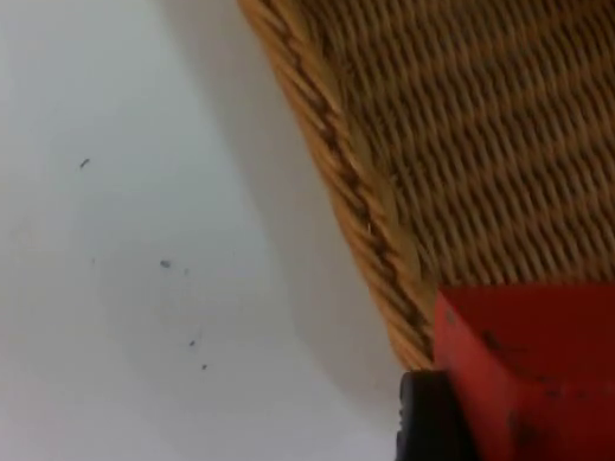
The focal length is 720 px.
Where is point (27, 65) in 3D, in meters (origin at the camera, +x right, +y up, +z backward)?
(-0.111, 0.065, -0.291)

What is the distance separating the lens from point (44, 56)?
29.2 centimetres

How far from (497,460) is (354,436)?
19.1cm

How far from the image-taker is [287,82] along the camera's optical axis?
231 mm

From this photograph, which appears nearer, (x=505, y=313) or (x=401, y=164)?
(x=505, y=313)

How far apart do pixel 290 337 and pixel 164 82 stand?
0.114 metres

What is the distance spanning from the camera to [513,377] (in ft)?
0.283

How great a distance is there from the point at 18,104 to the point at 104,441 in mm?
133

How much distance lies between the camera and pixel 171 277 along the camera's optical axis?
0.279 metres

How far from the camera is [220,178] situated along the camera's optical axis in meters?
0.289

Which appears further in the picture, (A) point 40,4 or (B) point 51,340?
(A) point 40,4

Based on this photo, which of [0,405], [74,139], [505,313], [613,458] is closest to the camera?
[613,458]

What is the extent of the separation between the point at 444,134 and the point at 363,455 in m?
0.128

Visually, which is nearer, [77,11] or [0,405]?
[0,405]

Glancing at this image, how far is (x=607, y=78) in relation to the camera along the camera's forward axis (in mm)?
302

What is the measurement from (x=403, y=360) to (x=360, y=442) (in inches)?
2.61

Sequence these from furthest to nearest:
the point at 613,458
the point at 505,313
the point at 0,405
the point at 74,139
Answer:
the point at 74,139
the point at 0,405
the point at 505,313
the point at 613,458

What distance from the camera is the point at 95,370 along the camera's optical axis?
0.269m

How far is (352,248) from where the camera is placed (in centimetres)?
22.5

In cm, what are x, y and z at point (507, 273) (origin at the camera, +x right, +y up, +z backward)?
(7.7, -1.6, -28.0)

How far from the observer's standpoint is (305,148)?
11.59 inches

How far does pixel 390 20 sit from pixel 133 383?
17.5cm

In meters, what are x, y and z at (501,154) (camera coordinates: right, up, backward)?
(0.078, 0.030, -0.290)
